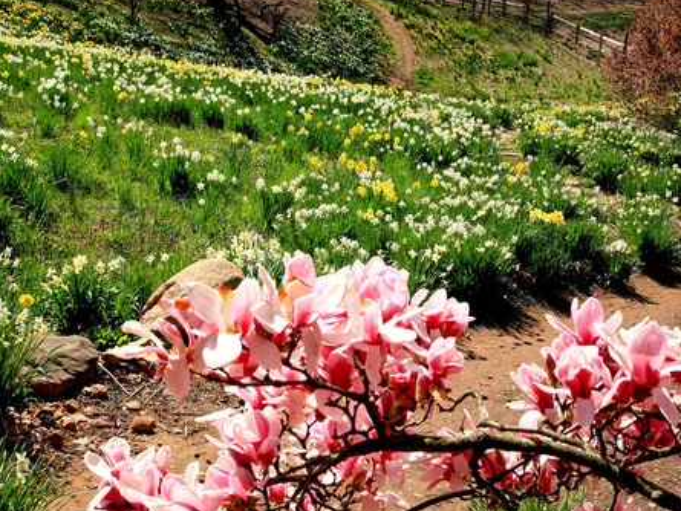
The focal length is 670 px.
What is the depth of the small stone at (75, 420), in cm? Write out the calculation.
Opposite edges: (59, 425), (88, 418)
Real span ≈ 13.6 cm
Span in the image = √((88 − 59)² + (425 − 418)²) = 30 px
Distance = focal length × real span / span in the image = 670 × 13.6 / 30 = 303.7 cm
